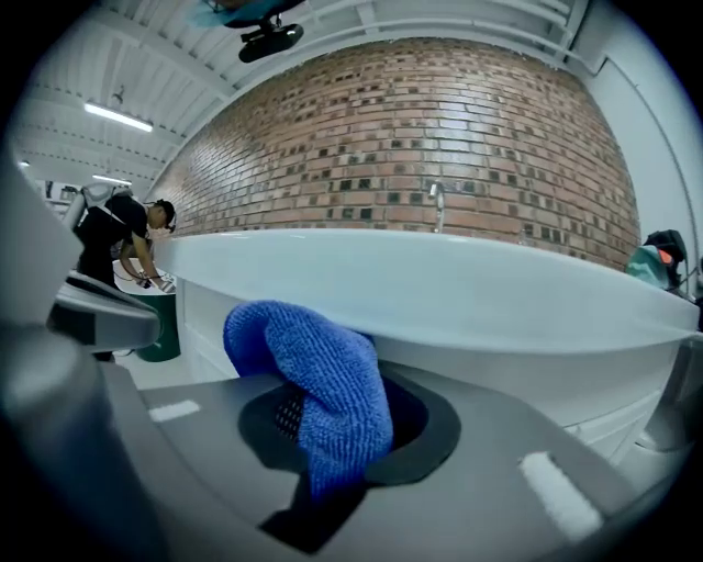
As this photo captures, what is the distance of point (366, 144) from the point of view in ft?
1.85

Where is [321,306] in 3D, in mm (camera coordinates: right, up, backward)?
(-15, -13, -79)

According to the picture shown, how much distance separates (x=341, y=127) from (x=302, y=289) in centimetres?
86.6

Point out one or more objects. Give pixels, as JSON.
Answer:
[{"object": "cloth", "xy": [312, 369]}, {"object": "person", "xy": [120, 247]}]

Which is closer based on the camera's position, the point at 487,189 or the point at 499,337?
the point at 499,337

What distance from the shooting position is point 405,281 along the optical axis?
0.217ft

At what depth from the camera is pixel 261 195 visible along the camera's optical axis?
0.75 meters

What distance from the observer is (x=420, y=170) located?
1.666 feet

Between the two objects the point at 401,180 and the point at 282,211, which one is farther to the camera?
the point at 282,211

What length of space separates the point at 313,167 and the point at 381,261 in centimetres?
78.1

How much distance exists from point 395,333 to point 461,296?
0.03 meters

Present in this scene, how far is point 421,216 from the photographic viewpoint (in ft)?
1.70

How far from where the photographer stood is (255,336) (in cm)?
7.8

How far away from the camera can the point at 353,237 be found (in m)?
0.07

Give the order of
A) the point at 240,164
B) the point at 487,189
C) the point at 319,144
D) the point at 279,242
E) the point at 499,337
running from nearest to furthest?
the point at 499,337, the point at 279,242, the point at 487,189, the point at 319,144, the point at 240,164

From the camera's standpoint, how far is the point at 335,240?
0.08 m

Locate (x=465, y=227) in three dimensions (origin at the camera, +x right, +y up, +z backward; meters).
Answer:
(0.372, 0.173, -0.474)
